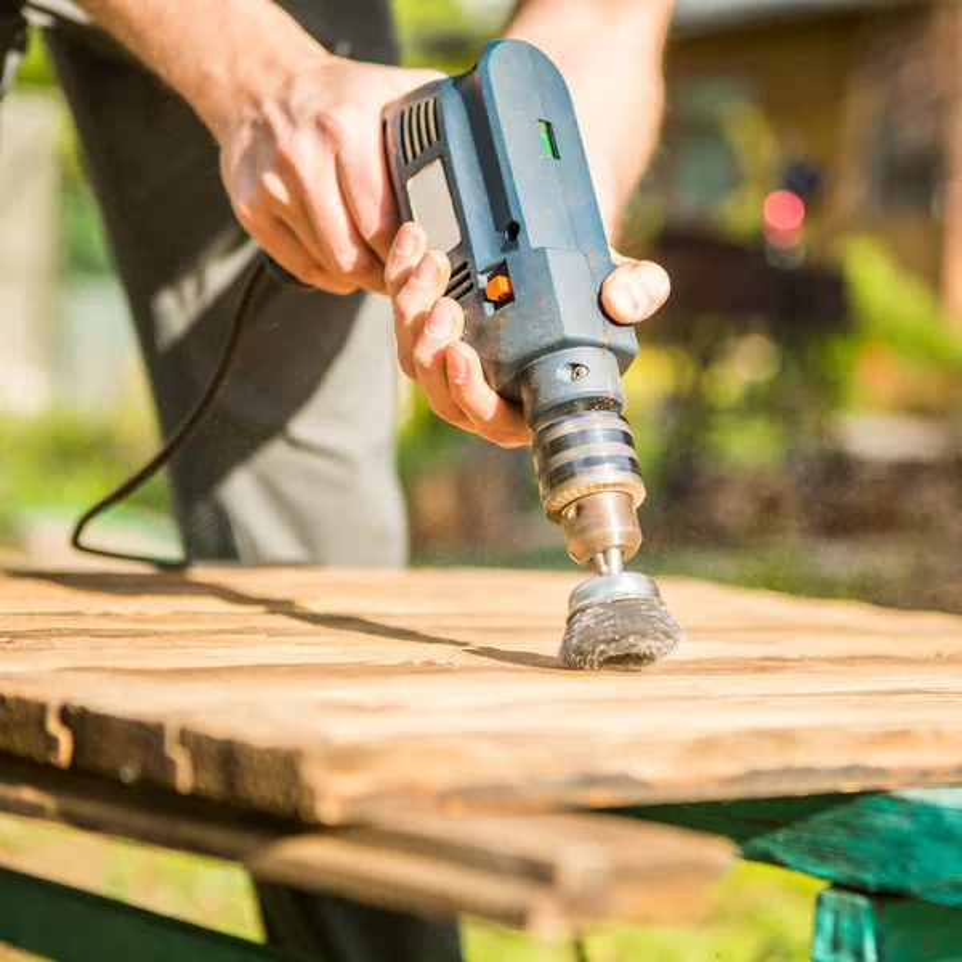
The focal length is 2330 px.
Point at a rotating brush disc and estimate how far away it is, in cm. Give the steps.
Pixel: (618, 626)
Opposite edges: (565, 634), (672, 618)
Size in the image = √((672 - 565)² + (634 - 618)²) = 108 px
True size ≈ 4.9 cm
Depth = focal length × true size / size in the image = 2330 × 4.9 / 108 = 105.7 cm
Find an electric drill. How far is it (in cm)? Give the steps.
Pixel: (537, 315)
Opposite edges: (470, 74), (638, 661)
Size in the image = √((638 - 470)² + (661 - 74)²) = 611 px
True size ≈ 29.7 cm
Depth = focal length × true size / size in the image = 2330 × 29.7 / 611 = 113.3 cm
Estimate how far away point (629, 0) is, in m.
1.412
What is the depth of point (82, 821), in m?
0.883
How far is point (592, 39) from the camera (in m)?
1.373
